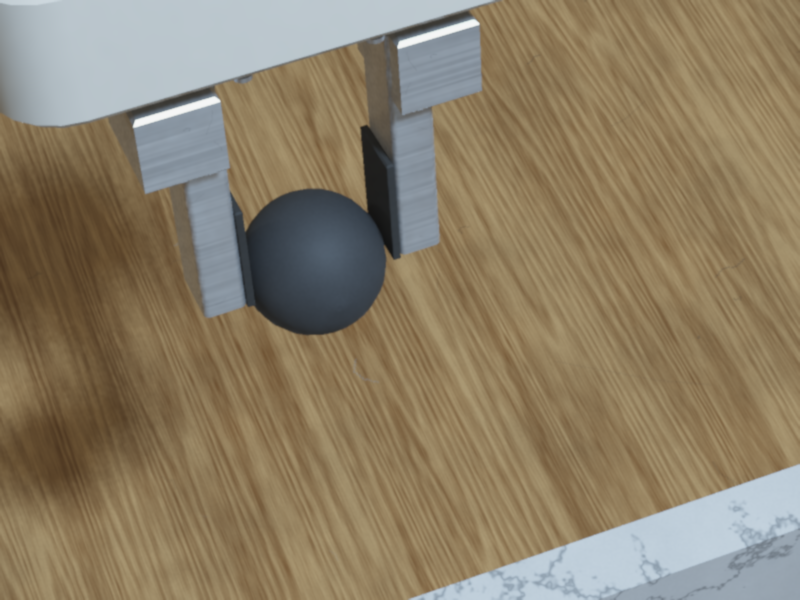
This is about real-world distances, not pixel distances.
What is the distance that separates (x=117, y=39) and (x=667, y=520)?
0.831 feet

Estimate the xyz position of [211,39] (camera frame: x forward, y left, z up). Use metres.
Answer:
(0.509, 0.043, 0.060)

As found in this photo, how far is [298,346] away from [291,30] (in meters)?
0.406

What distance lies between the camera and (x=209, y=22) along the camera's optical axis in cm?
50.6

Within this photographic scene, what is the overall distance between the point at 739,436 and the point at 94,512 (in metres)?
0.260

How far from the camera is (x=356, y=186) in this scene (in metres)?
0.964

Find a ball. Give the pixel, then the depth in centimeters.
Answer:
(315, 261), 57.8 centimeters

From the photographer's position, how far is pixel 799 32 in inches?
40.41

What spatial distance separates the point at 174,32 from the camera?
19.84 inches

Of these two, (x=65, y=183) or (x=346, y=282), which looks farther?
(x=65, y=183)

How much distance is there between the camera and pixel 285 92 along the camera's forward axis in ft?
3.265

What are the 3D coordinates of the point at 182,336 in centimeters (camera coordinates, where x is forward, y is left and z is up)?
(91.5, 9.0, -1.5)

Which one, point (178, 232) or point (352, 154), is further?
point (352, 154)

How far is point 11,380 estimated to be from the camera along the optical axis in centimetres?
90.0

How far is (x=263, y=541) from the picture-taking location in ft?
2.819

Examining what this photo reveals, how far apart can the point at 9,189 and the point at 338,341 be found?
16.3 cm

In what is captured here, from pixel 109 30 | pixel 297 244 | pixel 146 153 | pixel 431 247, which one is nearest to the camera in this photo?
pixel 109 30

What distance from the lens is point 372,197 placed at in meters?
0.596
